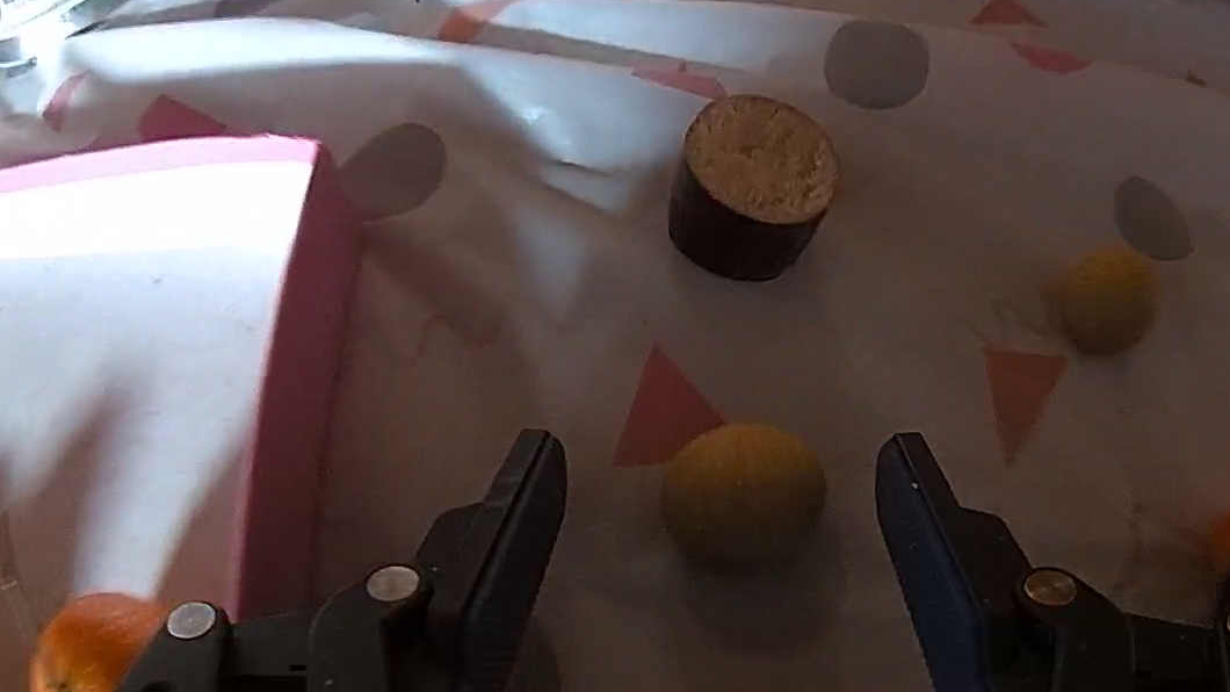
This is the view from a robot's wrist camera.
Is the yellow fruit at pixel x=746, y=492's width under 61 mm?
Yes.
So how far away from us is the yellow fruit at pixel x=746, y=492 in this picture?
The camera is 117 mm from the yellow fruit at pixel x=746, y=492.
